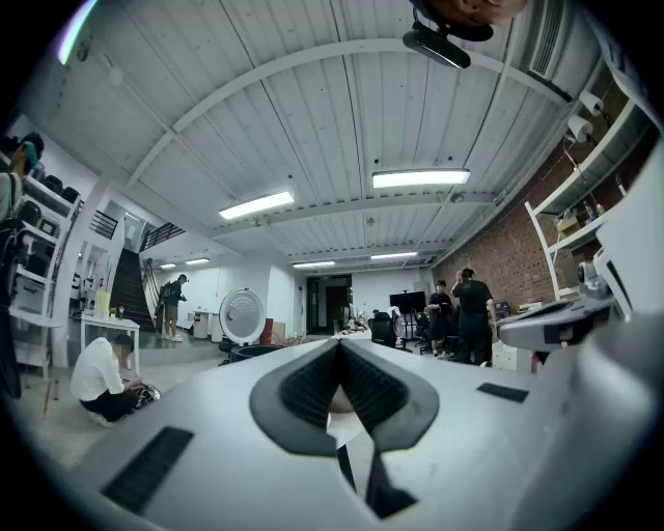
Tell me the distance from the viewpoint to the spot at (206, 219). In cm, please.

257.8 cm

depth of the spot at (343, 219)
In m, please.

2.980 m

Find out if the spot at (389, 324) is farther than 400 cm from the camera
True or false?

false

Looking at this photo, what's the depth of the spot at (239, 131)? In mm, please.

1214 mm

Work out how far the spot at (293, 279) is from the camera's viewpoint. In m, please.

4.822 m

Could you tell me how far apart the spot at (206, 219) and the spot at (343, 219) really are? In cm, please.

278.2 cm

